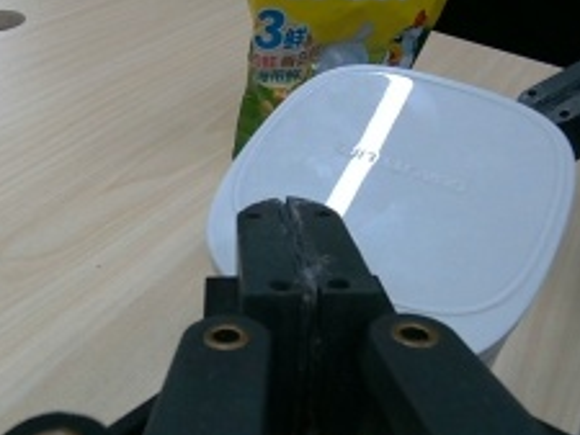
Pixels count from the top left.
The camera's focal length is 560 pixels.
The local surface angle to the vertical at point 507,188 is 73°.
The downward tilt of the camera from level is 39°.
